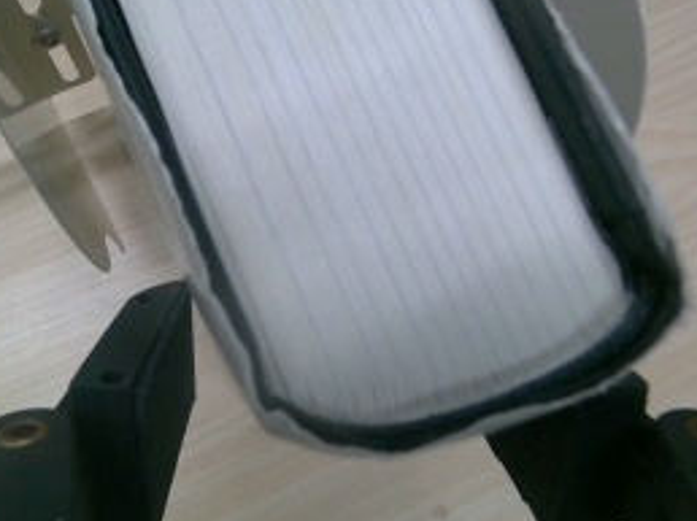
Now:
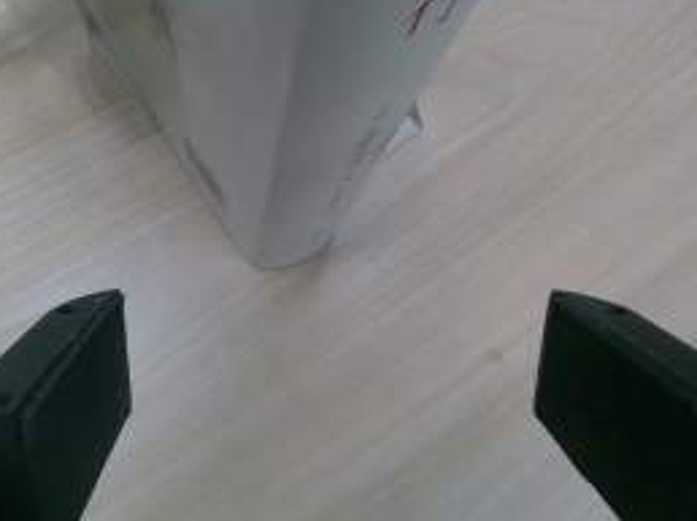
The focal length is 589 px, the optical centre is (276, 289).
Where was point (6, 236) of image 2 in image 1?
[34, 333]
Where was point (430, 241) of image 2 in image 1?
hidden
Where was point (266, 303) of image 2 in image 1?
[245, 431]
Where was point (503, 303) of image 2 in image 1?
[460, 465]
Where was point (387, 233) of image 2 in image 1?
hidden
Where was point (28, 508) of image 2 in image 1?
on the gripper
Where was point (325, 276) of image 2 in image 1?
hidden
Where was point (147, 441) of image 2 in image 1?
out of view
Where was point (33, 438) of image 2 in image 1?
on the gripper
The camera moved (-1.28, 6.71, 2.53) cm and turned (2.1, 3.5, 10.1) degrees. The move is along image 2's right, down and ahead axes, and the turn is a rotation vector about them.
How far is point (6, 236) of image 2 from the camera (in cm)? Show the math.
Same point in image 1: (34, 333)
Lens distortion: small
Corrected for the turn = (34, 333) rotated by (-2.1, -3.5, -10.1) degrees = (4, 403)
Parallax in y = 403 - 236 = 167 px
Pixels from centre = 403 - 289 = 114 px
Depth = (focal length * move down - pixels from centre * move ahead) / parallax = (589 * 6.71 - 114 * 2.53) / 167 = (3952.19 - 288.42) / 167 = 3663.77 / 167 = 21.9 cm
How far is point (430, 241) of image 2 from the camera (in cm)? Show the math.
Same point in image 1: hidden, so can't triangulate
Depth ~ 23.6 cm
